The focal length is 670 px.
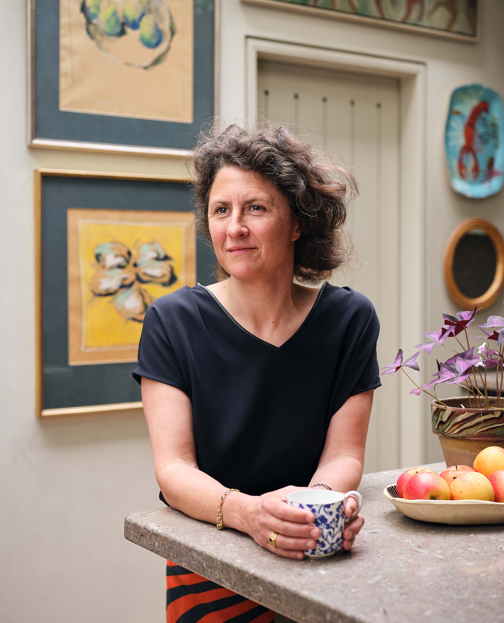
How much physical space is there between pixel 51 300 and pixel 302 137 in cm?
116

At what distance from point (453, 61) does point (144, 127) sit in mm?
1605

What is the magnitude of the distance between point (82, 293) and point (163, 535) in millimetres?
1427

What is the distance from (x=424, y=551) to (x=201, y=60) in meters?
2.08

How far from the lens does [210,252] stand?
2625 mm

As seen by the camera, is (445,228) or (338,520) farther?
(445,228)

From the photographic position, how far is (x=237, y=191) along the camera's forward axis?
1.44 meters

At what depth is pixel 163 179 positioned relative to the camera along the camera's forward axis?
250 cm

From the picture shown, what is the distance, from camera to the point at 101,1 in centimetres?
235

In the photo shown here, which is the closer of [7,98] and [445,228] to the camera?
[7,98]

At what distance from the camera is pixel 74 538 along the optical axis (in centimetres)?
240

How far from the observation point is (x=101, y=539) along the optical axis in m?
2.45

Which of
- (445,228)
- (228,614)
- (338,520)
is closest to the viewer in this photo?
(338,520)

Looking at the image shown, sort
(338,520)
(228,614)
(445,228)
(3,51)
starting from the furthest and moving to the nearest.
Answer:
(445,228), (3,51), (228,614), (338,520)

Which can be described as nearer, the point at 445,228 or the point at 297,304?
the point at 297,304

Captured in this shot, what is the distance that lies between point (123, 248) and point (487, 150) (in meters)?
1.85

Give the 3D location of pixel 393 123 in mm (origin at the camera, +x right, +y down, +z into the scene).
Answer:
(675, -898, 3199)

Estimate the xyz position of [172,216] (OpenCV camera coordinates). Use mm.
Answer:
(-300, -359, 2533)

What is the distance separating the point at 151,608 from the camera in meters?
2.53

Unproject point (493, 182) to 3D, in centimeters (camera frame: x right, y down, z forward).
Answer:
(116, -62, 322)

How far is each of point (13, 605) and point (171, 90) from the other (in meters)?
1.91

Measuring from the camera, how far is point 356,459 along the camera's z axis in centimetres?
141

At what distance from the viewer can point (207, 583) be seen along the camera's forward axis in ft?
4.49
